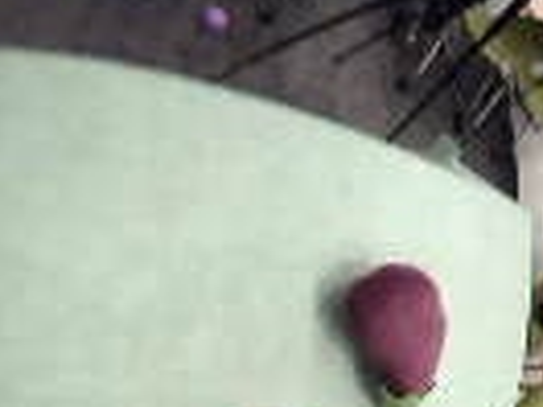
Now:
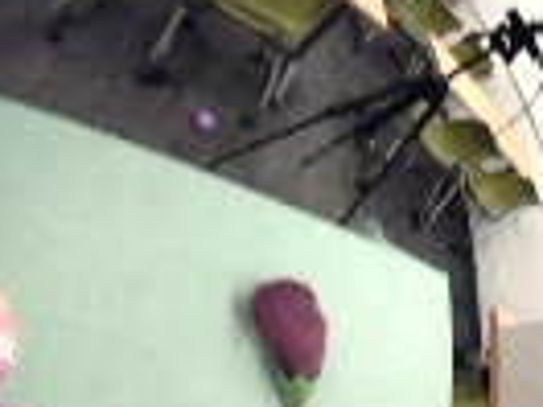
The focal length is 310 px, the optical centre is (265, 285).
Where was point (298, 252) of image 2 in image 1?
[398, 209]
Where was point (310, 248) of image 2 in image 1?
[406, 207]
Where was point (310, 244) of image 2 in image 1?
[406, 202]
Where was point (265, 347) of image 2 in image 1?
[364, 356]
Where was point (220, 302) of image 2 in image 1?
[303, 299]
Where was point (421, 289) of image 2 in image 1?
[514, 233]
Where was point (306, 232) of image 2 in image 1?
[406, 176]
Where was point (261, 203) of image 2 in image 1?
[346, 136]
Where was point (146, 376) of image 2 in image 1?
out of view
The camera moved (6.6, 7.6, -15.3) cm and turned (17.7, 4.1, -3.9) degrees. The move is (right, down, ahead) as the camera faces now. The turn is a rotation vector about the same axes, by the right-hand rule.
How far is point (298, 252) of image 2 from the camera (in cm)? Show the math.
Same point in image 1: (398, 209)
Lens distortion: too large to triangulate
Depth ~ 47.0 cm
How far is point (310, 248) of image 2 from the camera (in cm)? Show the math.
Same point in image 1: (406, 207)
Lens distortion: too large to triangulate
Depth ~ 48.3 cm
